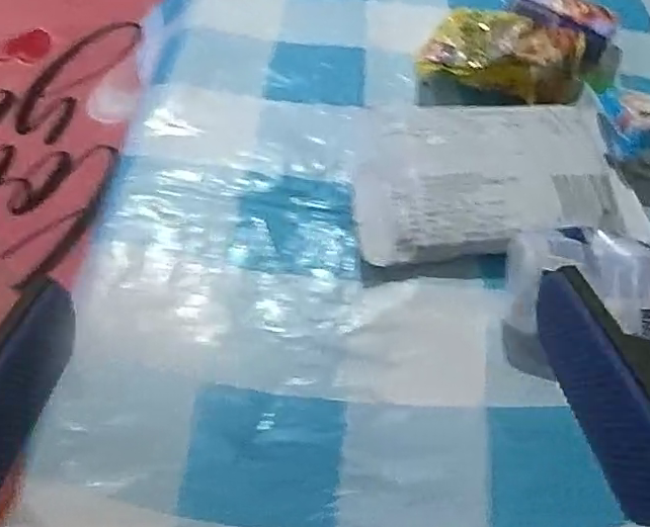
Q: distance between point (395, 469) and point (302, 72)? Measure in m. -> 0.226
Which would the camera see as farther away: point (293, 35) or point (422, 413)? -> point (293, 35)
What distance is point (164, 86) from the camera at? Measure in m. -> 0.329
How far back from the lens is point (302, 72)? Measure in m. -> 0.345
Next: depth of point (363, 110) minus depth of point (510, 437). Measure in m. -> 0.096
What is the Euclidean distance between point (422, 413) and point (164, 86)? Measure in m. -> 0.222
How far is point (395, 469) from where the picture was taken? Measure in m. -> 0.226
